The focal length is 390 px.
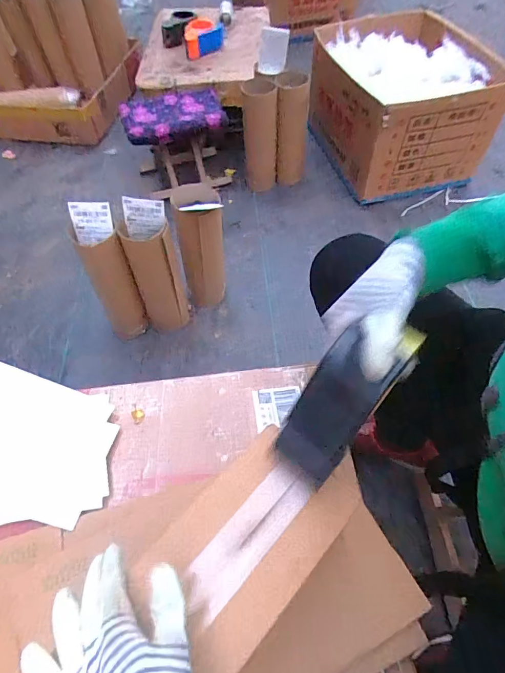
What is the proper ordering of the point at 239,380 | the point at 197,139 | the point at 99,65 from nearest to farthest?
the point at 239,380, the point at 197,139, the point at 99,65

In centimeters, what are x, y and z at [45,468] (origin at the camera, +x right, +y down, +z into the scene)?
(-28.2, 17.9, 53.7)

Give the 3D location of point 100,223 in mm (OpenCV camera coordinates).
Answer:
(-290, -216, 751)

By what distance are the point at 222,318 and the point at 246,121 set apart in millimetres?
648

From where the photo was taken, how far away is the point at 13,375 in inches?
23.52

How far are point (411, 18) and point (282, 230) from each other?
3.093 feet

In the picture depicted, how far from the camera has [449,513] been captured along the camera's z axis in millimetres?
713

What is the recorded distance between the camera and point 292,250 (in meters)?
1.12

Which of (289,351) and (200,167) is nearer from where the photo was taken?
(289,351)

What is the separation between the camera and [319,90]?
1.07m

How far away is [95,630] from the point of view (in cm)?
30.9

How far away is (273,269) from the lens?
1084mm

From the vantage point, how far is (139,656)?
0.913 feet

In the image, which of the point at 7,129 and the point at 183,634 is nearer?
the point at 183,634

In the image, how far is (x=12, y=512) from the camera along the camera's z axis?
1.651 ft

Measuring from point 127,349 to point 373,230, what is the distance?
81.4cm

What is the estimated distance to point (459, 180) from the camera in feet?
4.15

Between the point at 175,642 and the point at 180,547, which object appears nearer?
the point at 175,642

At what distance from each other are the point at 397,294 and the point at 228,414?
13.50 inches

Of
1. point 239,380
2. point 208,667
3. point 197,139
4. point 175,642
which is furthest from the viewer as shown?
point 197,139

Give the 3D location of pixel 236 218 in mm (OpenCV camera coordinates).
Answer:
(-47, -357, 1193)

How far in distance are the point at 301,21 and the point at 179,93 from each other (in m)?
1.37

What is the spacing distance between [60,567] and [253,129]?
3.978ft
